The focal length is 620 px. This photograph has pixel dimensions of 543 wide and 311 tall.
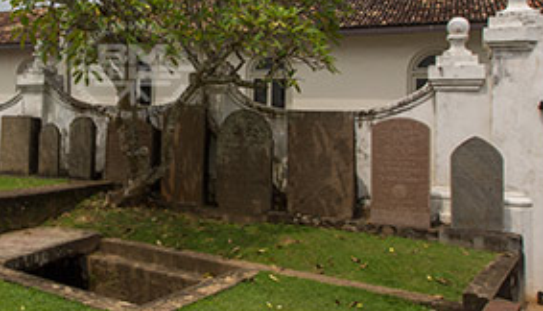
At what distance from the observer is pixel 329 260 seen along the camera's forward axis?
6.41m

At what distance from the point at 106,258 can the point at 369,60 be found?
10450mm

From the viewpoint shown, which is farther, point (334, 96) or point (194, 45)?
point (334, 96)

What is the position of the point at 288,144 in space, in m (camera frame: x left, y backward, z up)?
(-0.17, -8.09, 0.16)

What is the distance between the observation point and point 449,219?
7.88 metres

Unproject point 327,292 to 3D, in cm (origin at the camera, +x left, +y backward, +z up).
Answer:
(-39, -538, -107)

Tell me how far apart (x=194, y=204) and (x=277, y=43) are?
2.72 meters

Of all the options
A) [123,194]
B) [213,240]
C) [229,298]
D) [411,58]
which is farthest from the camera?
[411,58]

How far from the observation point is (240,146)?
319 inches

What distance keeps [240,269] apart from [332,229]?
2112mm

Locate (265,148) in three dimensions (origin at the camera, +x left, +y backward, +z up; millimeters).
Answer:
(112, -7992, 106)

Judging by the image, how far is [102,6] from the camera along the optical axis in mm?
7083

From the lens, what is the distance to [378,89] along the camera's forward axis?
1545 cm

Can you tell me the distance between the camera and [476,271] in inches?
253

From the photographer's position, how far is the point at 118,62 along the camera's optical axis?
8459 mm

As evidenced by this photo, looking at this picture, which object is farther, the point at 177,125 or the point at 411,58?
the point at 411,58

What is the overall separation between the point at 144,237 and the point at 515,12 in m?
4.86

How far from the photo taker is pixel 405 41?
1517 centimetres

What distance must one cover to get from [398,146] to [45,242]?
412 centimetres

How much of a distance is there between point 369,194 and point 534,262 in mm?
1868

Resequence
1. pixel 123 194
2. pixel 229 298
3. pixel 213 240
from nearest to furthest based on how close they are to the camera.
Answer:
pixel 229 298 → pixel 213 240 → pixel 123 194

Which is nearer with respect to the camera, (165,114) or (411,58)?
(165,114)

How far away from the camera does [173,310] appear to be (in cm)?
454
